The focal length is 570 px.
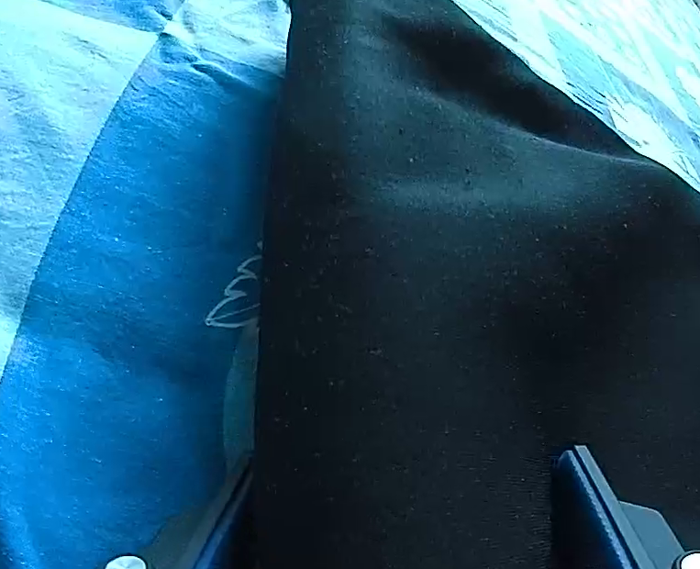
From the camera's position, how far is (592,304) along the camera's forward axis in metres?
0.14

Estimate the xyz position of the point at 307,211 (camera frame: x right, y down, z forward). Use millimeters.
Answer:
(-9, -15, 113)

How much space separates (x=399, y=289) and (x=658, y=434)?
8.7cm

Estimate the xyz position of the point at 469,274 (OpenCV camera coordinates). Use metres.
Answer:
(0.024, -0.002, 0.114)

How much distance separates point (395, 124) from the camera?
0.13 metres

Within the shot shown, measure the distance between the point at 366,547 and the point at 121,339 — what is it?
0.244 ft

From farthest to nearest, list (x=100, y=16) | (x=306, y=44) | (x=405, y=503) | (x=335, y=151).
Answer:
(x=100, y=16)
(x=306, y=44)
(x=335, y=151)
(x=405, y=503)

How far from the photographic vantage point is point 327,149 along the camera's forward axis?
120mm

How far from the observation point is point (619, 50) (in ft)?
1.57

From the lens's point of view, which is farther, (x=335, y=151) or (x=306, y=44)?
(x=306, y=44)

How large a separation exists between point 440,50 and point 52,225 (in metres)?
0.12

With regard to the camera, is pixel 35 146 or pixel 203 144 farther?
pixel 203 144

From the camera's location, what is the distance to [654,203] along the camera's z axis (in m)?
0.17

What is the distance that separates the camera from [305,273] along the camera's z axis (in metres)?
0.11

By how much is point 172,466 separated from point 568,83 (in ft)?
1.07

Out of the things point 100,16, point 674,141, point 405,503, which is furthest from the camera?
point 674,141

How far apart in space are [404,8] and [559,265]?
9.7 cm

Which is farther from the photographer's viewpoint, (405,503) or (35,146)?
(35,146)

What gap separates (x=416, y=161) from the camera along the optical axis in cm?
12.8

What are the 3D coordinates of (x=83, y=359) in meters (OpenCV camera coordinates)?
(-0.060, 0.016, 0.115)

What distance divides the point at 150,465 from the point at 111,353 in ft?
0.09

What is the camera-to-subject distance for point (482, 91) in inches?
6.66

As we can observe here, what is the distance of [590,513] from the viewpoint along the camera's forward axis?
0.281 feet
